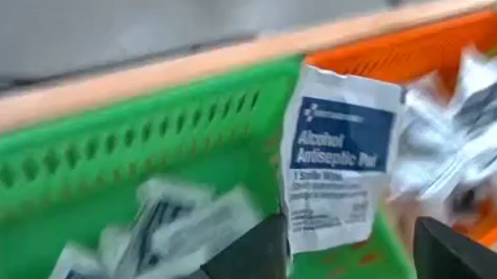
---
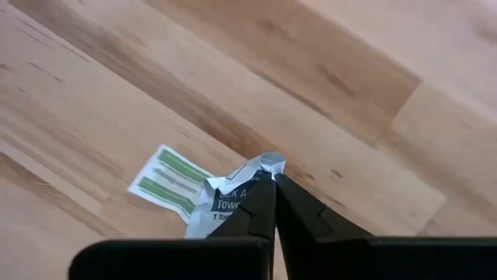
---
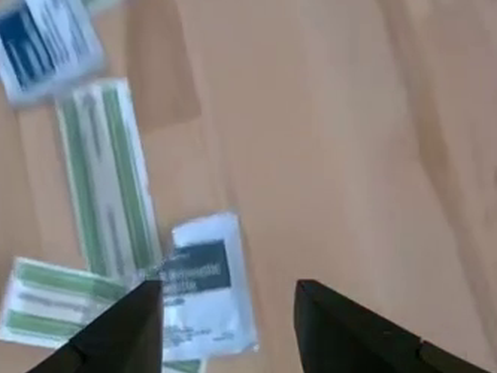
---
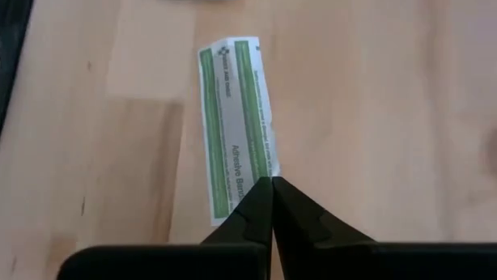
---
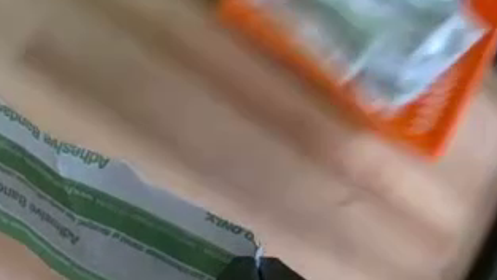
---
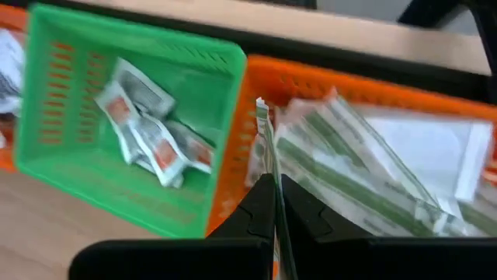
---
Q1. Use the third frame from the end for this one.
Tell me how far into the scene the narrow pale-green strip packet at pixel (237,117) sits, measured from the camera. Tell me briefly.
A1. Estimated at 0.127 m.

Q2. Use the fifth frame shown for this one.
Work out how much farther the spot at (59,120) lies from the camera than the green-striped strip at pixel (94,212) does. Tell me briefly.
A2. That's about 0.152 m.

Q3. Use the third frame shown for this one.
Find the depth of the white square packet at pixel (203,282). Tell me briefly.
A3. Around 0.199 m.

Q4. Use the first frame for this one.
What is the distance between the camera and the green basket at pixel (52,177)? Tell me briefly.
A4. The camera is 0.165 m from the green basket at pixel (52,177).

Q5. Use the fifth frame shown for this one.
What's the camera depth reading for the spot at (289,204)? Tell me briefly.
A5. Looks like 0.321 m.

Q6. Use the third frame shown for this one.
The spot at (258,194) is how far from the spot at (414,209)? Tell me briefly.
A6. About 0.062 m, straight-line.

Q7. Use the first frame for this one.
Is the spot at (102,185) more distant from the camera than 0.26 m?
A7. no

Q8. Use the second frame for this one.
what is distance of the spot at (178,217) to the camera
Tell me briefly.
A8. Maybe 0.160 m.

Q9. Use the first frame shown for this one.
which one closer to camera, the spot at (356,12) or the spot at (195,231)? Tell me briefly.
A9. I'd say the spot at (195,231).

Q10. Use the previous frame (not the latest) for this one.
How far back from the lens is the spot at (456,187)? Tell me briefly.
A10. The spot at (456,187) sits about 0.383 m away.

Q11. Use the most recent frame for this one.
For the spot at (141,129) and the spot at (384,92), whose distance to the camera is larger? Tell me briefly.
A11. the spot at (141,129)

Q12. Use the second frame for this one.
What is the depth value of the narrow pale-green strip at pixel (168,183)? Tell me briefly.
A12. Around 0.157 m.

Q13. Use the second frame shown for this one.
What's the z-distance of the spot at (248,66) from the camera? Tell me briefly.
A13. 0.142 m or so.

